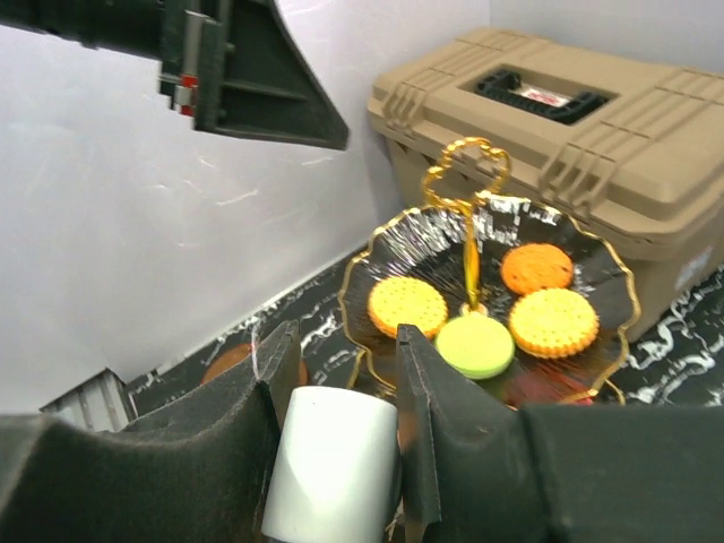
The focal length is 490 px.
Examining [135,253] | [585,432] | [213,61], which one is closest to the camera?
[585,432]

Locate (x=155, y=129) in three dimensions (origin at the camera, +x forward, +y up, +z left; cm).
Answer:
(56.6, 16.2, 23.6)

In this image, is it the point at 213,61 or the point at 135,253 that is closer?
the point at 213,61

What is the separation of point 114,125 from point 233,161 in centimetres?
14.3

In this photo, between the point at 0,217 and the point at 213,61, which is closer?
the point at 213,61

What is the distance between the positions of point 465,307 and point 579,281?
2.81 inches

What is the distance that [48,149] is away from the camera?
516 millimetres

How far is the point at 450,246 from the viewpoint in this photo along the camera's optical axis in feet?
1.106

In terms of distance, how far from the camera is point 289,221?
0.727 meters

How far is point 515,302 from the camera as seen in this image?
0.307 meters

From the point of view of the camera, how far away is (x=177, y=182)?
1.994 feet

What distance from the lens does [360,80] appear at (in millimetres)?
680

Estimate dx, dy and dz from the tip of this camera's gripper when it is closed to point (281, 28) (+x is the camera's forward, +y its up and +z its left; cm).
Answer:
(8.6, 13.5, 3.4)

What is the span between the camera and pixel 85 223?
1.878 feet

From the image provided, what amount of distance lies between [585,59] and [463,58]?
0.498 feet

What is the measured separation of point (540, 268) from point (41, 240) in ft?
1.750

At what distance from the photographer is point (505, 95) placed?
0.550 meters

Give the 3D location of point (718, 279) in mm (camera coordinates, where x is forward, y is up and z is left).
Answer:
(564, -10, -422)

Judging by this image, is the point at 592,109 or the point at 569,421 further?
the point at 592,109

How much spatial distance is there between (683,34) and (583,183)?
290 mm

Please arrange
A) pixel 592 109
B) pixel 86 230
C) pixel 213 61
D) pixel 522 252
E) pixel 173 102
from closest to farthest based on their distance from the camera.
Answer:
pixel 213 61 < pixel 173 102 < pixel 522 252 < pixel 592 109 < pixel 86 230

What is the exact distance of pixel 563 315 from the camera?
0.909 ft

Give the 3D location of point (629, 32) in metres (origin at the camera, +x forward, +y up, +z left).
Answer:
(0.601, 0.299, -0.334)

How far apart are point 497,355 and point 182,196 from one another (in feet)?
1.582

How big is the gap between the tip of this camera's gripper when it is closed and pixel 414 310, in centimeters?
15.2

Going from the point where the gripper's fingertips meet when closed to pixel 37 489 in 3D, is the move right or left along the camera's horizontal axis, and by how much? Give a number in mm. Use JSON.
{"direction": "left", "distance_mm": 16}

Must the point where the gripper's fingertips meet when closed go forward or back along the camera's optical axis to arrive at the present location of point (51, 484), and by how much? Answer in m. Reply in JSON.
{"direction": "back", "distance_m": 0.118}
